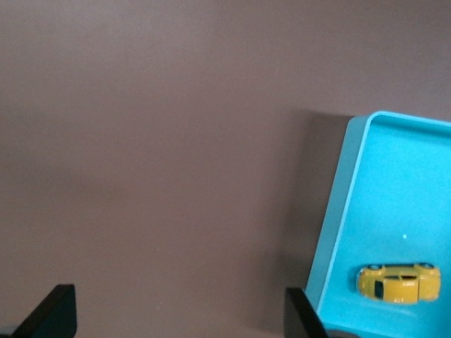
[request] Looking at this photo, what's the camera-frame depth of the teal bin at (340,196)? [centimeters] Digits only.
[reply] 39.3
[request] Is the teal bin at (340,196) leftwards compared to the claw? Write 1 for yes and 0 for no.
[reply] 0
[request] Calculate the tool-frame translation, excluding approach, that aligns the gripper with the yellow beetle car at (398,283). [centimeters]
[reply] 26.3 to the right; 12.7 down
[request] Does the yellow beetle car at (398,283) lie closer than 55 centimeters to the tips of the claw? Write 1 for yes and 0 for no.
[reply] 1
